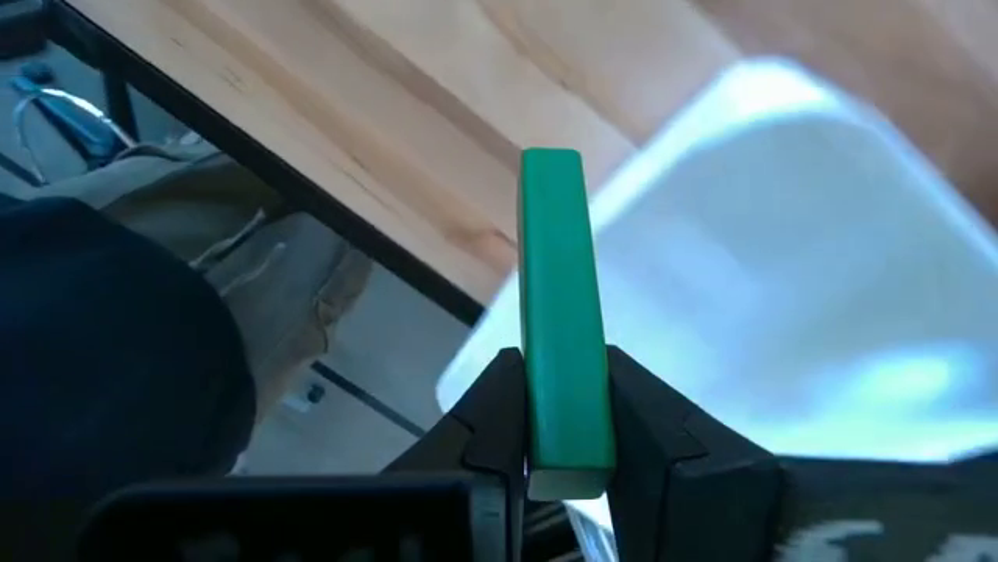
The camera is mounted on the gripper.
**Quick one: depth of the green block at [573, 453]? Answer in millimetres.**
About 79 millimetres

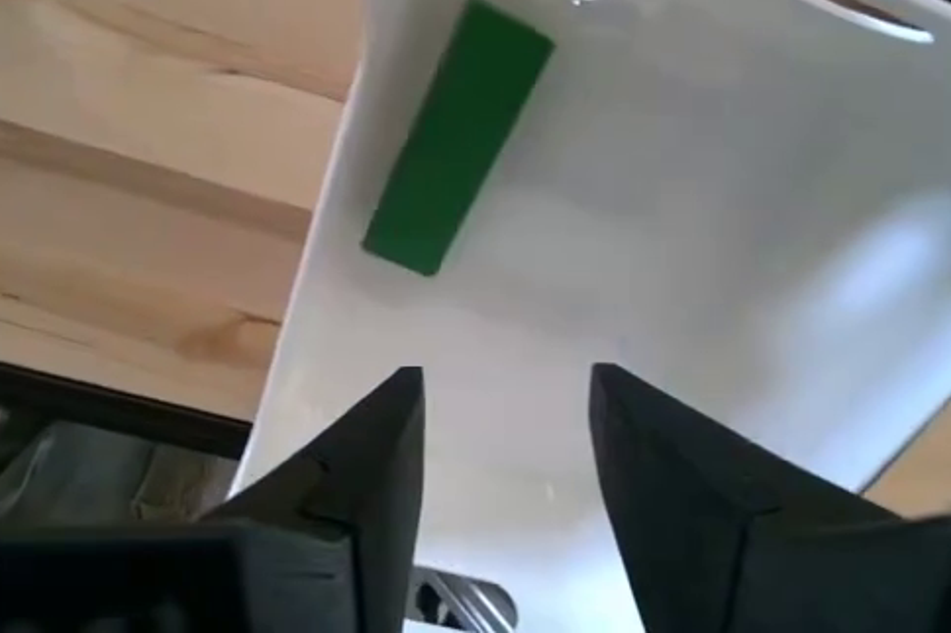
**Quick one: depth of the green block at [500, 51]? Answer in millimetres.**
About 166 millimetres

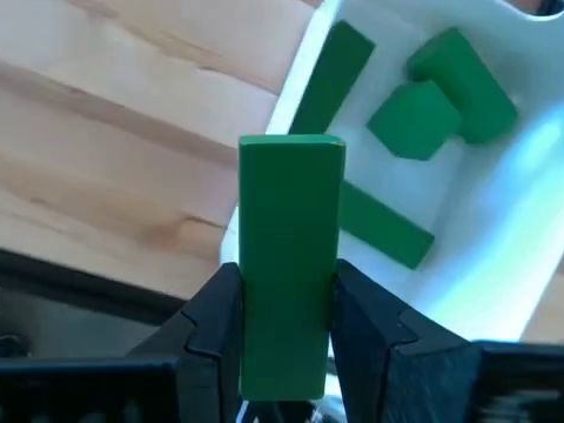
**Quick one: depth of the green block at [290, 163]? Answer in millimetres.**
About 87 millimetres

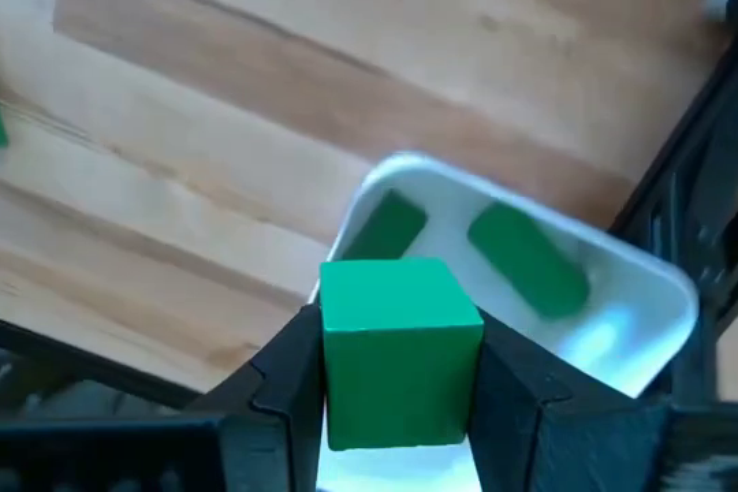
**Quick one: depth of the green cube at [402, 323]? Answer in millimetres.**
About 83 millimetres

